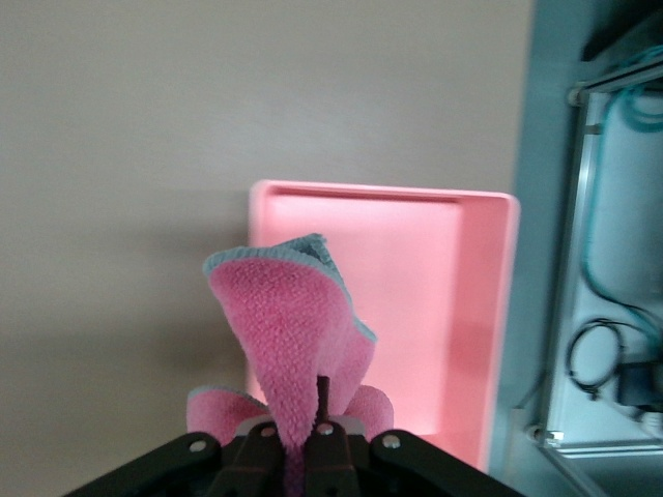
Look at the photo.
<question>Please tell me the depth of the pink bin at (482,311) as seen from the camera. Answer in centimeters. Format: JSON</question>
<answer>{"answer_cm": 42}</answer>
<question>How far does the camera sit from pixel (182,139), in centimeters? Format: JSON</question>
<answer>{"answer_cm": 42}</answer>
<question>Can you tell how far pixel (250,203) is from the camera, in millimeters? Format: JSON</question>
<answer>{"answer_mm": 442}</answer>
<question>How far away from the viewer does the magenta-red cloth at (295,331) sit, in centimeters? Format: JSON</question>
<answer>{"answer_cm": 13}</answer>
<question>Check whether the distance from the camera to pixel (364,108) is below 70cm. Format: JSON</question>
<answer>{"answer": true}</answer>
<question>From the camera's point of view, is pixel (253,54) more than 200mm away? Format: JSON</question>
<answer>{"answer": true}</answer>
